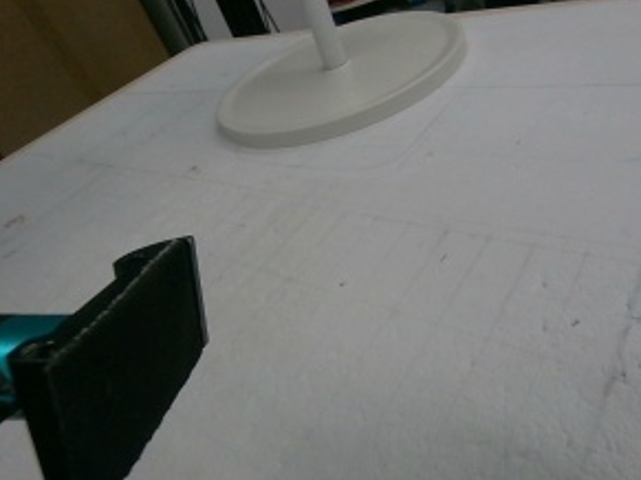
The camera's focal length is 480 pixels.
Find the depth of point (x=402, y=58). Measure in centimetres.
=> 34.7 cm.
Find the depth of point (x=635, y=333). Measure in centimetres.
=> 13.9 cm.
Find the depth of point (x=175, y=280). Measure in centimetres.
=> 8.7 cm.
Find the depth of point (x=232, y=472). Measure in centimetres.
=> 16.0 cm.
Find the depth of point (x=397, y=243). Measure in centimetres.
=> 21.4 cm.
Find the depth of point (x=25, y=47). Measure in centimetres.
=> 140.0 cm.
